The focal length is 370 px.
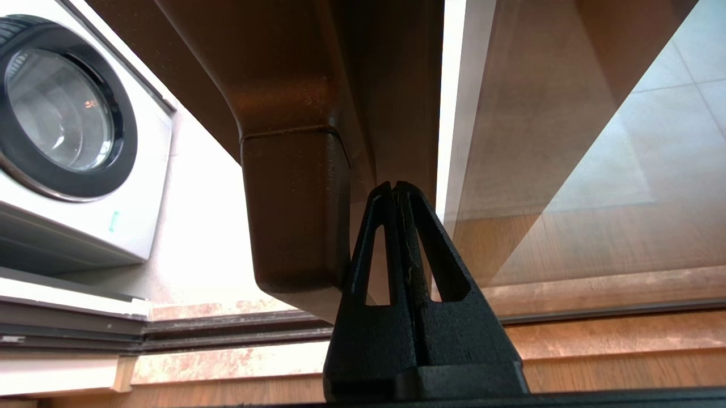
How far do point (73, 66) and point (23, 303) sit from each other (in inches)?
27.80

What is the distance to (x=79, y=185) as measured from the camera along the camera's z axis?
3.440 ft

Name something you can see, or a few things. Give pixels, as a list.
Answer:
- boxy dark handle [295,209]

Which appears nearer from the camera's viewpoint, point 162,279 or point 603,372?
point 603,372

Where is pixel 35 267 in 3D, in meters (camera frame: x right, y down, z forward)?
(-1.134, 0.207, 1.260)

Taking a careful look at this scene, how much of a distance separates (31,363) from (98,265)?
52.8cm

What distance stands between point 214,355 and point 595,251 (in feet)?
4.07

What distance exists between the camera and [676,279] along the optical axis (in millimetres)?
1020

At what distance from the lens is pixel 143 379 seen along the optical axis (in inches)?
47.93

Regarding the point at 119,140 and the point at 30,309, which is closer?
the point at 30,309

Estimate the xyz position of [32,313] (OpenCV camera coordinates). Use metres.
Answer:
(-0.795, 0.255, 0.877)

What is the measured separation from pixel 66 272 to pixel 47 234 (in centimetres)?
41.2

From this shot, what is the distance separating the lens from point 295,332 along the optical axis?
1186 mm

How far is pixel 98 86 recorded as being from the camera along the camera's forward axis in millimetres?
1188

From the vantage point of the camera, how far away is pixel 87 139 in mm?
1185

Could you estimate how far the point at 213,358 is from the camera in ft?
3.93

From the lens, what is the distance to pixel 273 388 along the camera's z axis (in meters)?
1.14
